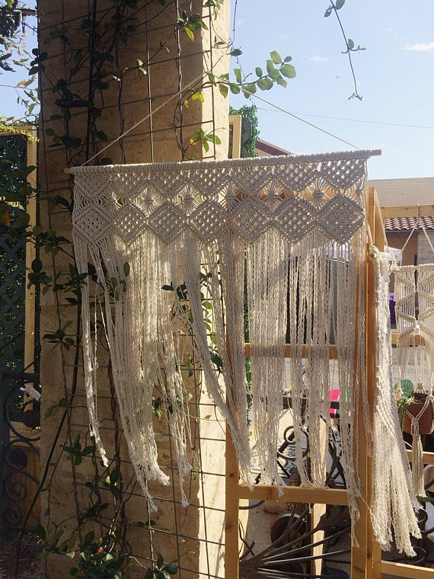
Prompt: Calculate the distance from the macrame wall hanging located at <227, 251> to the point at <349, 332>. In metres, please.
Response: 0.39

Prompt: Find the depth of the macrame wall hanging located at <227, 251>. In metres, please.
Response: 2.07

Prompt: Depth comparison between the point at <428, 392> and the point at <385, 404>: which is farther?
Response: point at <428, 392>

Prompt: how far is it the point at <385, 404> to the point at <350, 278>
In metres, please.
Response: 0.37

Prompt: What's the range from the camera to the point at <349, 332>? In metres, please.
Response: 1.99

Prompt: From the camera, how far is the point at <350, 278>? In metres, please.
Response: 1.98

